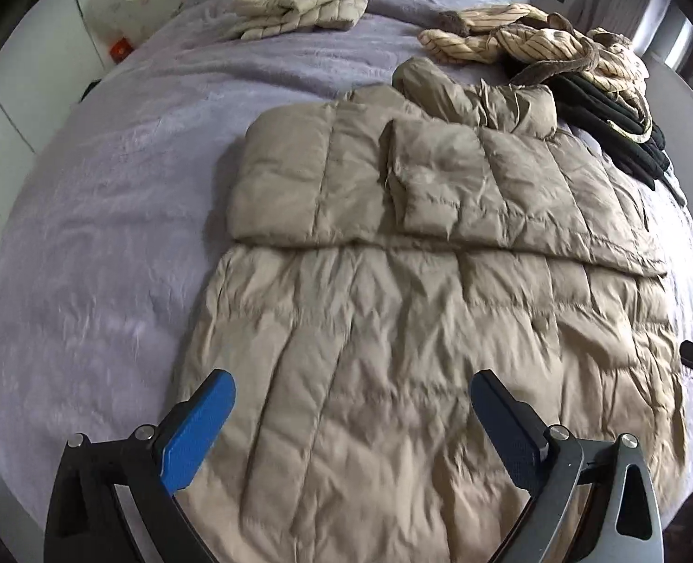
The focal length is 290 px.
Question: The spot at (396, 253) and the spot at (447, 425): which one is nearer to the camera?
Answer: the spot at (447, 425)

Question: Distance of the spot at (207, 337) from the lens?
Answer: 18.0 centimeters

Question: I'd like the distance from the camera to the spot at (389, 384).
Answer: 16.4 centimeters

Question: Range to the spot at (268, 99)?
Answer: 33.3 centimeters

Question: Let me know the depth of the spot at (268, 285).
Answer: 20.1 centimeters

Question: How far does the spot at (426, 156) lie from the point of view of this shot?
Answer: 24.4 centimeters

Question: Distance between the spot at (389, 384) and the spot at (396, 253) please
Answer: 9.5 centimeters

